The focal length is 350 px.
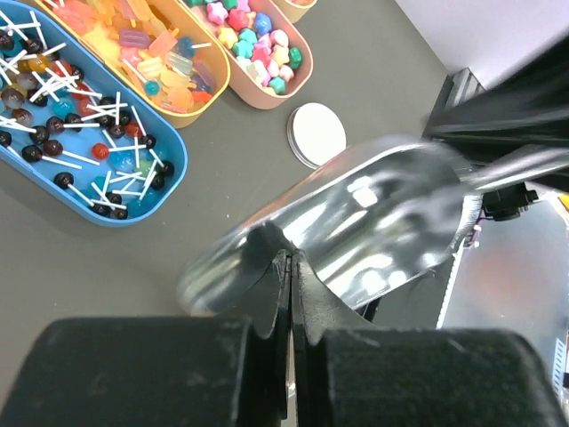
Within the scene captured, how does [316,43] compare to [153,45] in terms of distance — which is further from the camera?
[316,43]

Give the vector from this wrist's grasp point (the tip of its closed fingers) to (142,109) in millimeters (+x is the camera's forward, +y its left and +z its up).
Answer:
(153, 129, 110)

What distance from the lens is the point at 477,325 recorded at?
34mm

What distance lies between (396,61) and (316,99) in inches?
8.09

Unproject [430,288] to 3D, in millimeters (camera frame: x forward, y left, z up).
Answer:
(517, -212, -111)

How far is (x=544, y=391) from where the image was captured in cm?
2.9

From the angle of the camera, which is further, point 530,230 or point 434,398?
point 530,230

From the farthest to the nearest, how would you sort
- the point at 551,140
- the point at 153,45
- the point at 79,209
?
the point at 153,45
the point at 79,209
the point at 551,140

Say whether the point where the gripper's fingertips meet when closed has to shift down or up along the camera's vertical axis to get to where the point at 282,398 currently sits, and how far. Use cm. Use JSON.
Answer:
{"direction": "down", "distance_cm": 1.7}

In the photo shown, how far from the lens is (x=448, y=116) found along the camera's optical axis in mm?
141

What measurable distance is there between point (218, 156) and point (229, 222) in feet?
0.24

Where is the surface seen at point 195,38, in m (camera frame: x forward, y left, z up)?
(0.346, 0.094, 0.176)

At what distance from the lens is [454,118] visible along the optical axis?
0.14 m

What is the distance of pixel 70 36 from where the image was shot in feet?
0.89

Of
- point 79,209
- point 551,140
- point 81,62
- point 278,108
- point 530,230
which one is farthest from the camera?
point 530,230

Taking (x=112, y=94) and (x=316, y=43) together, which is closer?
(x=112, y=94)

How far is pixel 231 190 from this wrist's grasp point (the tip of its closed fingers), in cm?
23.8

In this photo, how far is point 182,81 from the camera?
0.35 m

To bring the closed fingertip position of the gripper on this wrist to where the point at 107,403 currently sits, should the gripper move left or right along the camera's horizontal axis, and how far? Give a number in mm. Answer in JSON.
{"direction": "left", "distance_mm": 17}

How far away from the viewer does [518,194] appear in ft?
1.44

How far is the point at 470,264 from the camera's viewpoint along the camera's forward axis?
0.59m

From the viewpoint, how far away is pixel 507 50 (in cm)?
63.6

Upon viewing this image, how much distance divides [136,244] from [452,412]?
1.064 ft

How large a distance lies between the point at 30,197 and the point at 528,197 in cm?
53.9

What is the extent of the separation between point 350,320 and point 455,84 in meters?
0.77

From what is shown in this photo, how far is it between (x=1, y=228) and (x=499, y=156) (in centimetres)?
33.1

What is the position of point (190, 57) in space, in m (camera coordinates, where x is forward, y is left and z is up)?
(0.356, 0.101, 0.161)
